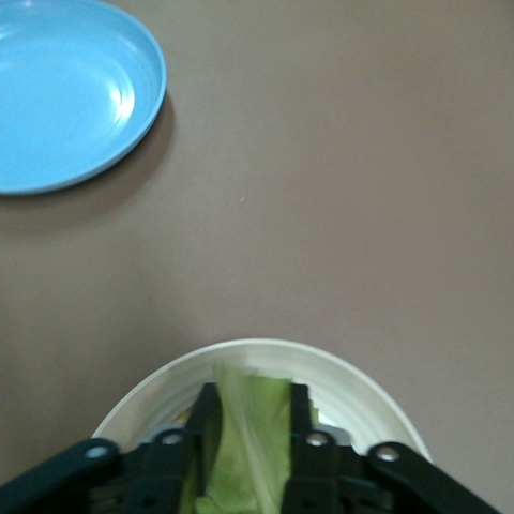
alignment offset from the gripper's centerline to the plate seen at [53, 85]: left 18.0 cm / up 18.2 cm
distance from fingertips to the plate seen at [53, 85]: 32.4 cm
